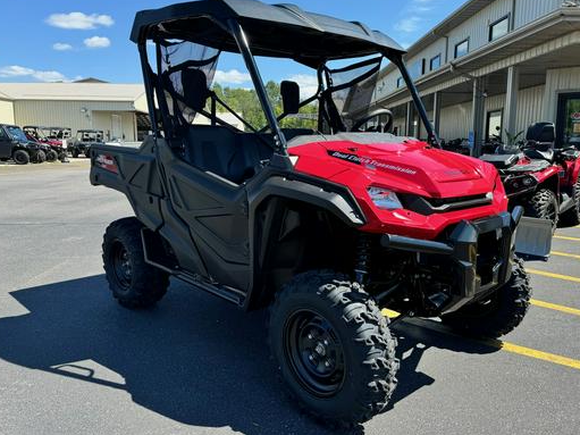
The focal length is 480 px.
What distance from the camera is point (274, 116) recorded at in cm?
283

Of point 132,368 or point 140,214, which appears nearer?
point 132,368

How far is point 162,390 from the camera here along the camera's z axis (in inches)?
114

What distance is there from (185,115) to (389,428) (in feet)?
8.46

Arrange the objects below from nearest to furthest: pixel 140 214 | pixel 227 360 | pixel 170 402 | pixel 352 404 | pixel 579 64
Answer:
1. pixel 352 404
2. pixel 170 402
3. pixel 227 360
4. pixel 140 214
5. pixel 579 64

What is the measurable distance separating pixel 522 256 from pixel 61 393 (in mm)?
5283

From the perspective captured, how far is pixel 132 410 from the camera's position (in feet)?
8.79

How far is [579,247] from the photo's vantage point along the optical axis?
671cm

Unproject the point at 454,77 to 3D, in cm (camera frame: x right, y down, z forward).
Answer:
(561, -476, 1640)

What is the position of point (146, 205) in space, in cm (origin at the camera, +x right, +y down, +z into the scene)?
(-116, -10, 396)

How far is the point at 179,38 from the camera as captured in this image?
368 centimetres

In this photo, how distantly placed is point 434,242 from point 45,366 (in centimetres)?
260

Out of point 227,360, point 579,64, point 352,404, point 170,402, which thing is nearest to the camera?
point 352,404

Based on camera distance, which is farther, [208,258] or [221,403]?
[208,258]

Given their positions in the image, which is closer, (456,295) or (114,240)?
(456,295)

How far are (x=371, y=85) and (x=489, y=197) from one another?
63.5 inches

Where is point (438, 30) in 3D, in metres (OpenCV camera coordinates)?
(6.80, -8.56, 22.03)

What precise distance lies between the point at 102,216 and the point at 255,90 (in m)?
7.09

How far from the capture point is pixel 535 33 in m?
10.5

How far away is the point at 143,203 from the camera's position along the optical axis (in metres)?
4.00

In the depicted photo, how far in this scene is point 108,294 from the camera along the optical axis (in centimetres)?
468

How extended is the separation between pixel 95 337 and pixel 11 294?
157 centimetres

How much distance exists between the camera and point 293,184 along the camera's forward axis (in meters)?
2.55
